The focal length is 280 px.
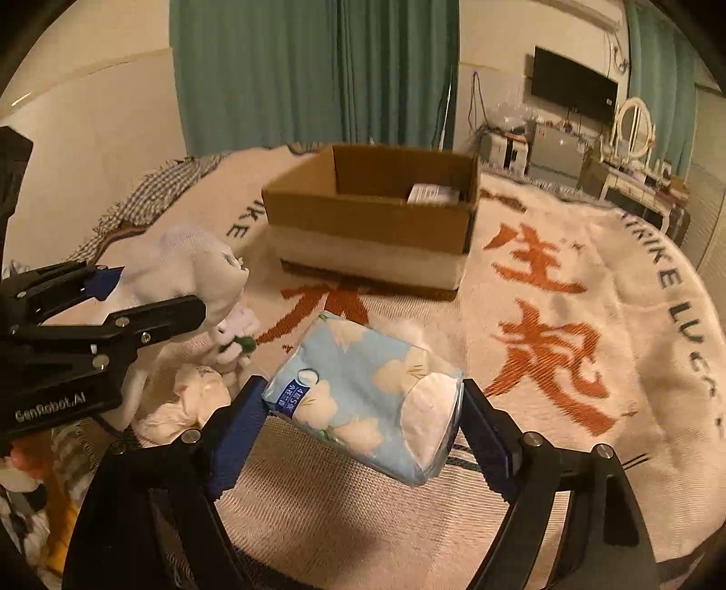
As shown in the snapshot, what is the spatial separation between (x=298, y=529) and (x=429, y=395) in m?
0.13

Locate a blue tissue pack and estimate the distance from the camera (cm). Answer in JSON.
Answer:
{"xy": [363, 403], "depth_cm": 9.8}

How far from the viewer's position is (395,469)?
0.271 feet

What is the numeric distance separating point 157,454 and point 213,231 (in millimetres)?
448

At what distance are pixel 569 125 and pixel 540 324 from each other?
78.16 inches

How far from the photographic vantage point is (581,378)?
0.662ft

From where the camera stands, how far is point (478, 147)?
5.803 feet

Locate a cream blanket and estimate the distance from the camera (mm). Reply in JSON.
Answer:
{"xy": [566, 317], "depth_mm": 262}

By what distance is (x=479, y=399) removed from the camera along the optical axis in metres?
0.09

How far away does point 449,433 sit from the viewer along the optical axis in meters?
0.09

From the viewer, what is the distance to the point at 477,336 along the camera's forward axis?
24.2cm

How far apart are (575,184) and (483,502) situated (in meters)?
2.05

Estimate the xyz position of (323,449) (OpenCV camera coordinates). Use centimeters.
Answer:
(-2.5, 9.4, 16.4)

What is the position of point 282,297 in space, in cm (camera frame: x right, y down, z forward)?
(-9.1, -0.8, 31.0)

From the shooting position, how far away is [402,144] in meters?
2.00

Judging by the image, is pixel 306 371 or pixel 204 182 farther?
pixel 204 182

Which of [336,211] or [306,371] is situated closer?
[306,371]

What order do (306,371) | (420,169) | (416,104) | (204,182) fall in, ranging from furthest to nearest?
(416,104) > (204,182) > (420,169) > (306,371)

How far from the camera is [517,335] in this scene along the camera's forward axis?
0.26 metres
